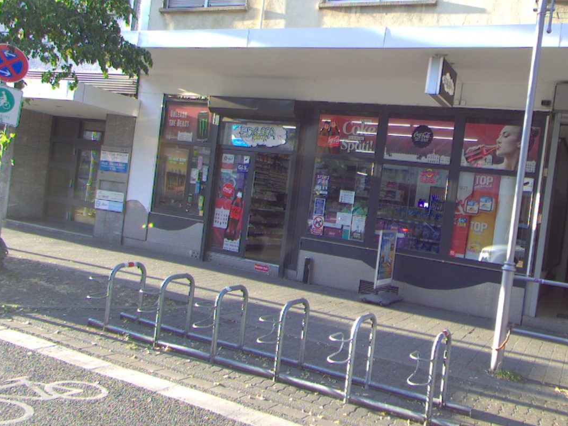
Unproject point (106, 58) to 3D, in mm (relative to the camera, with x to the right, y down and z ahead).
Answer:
(-2164, -1859, 7122)

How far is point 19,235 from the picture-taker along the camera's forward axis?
492 inches

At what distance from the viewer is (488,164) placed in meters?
8.09

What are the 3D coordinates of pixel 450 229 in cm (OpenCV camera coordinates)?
(274, 27, 839)

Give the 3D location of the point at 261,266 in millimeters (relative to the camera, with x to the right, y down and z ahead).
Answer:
(-395, 995, 10439)

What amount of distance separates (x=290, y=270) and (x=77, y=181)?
743cm

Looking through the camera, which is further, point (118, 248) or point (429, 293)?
point (118, 248)

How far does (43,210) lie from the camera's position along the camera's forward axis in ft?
50.3

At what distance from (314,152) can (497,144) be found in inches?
133

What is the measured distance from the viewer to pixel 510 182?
26.1 feet

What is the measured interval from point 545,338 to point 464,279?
161 centimetres

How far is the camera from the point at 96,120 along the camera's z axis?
14.3 metres

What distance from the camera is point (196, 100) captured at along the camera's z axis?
1145 centimetres

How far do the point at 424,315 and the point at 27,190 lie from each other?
11315 millimetres

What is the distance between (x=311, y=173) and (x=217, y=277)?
2.46 m

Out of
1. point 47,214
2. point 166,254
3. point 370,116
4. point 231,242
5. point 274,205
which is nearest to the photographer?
point 370,116

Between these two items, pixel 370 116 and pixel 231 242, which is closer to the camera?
pixel 370 116

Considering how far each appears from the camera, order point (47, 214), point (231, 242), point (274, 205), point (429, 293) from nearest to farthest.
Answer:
1. point (429, 293)
2. point (231, 242)
3. point (274, 205)
4. point (47, 214)

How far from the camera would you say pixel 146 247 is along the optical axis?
12.1 meters

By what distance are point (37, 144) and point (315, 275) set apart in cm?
908

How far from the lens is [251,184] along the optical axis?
34.9 ft

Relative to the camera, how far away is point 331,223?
31.8 ft

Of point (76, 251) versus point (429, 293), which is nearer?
point (429, 293)
